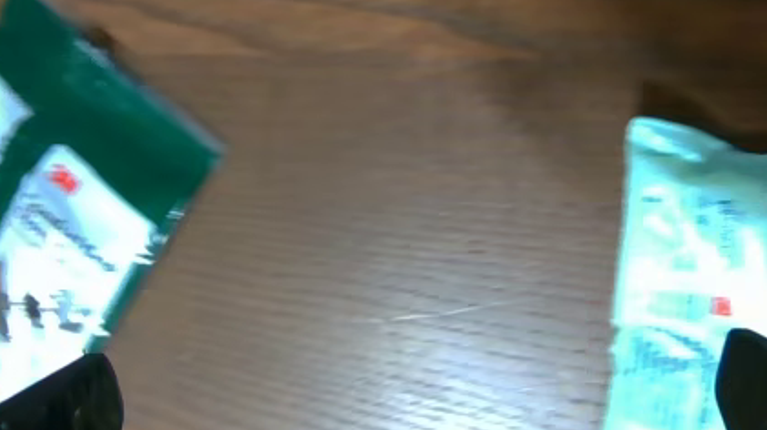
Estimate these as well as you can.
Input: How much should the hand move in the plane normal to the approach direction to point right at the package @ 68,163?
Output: The gripper should go 15 cm to the left and 3 cm down.
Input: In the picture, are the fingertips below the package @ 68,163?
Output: Yes.
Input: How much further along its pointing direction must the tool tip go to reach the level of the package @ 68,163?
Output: Looks like 17 cm.
